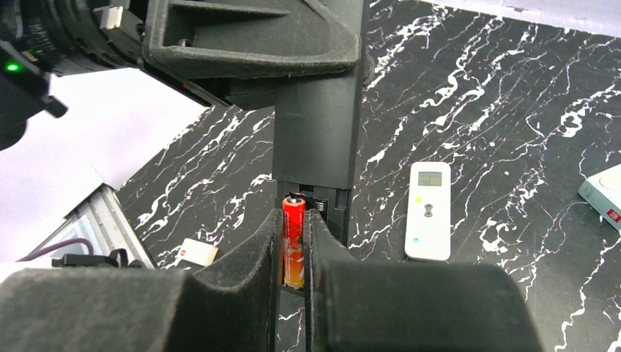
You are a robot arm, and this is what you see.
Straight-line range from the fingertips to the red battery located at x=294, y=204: 1.4 centimetres.
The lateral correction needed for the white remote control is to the right.
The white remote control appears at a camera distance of 37.4 centimetres.
